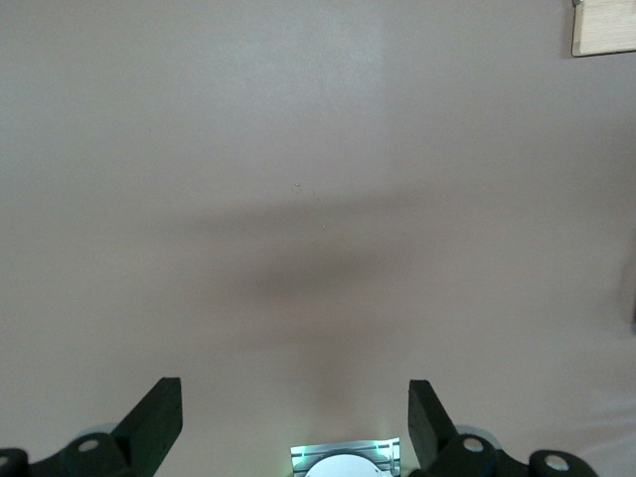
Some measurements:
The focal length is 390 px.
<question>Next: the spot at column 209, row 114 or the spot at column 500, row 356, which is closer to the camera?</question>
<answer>That would be the spot at column 209, row 114.</answer>
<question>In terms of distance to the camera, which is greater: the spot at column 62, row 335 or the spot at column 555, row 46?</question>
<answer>The spot at column 62, row 335, by depth.</answer>
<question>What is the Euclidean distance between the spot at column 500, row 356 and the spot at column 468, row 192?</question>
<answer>~286 mm</answer>
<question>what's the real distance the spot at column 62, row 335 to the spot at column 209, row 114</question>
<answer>My estimate is 410 mm.</answer>
